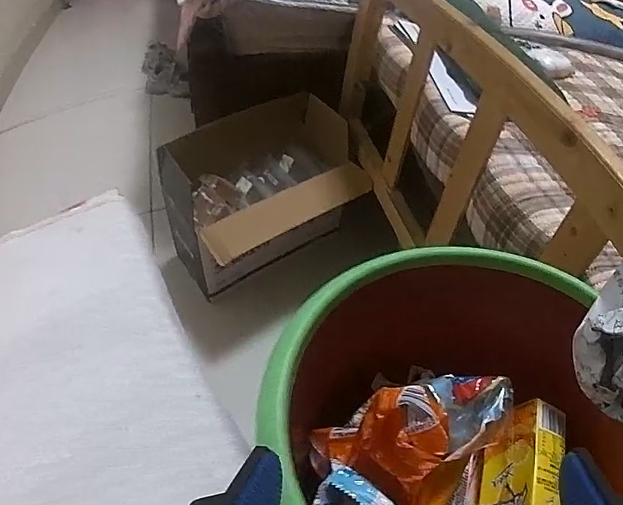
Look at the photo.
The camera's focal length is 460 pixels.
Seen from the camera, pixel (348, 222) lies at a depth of 37.5 inches.
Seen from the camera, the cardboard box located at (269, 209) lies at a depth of 28.2 inches.
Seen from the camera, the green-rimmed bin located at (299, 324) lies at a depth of 9.3 inches.
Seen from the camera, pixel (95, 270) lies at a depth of 11.8 inches.
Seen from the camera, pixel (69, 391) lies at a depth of 9.5 inches.
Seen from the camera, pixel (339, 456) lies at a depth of 10.8 inches.
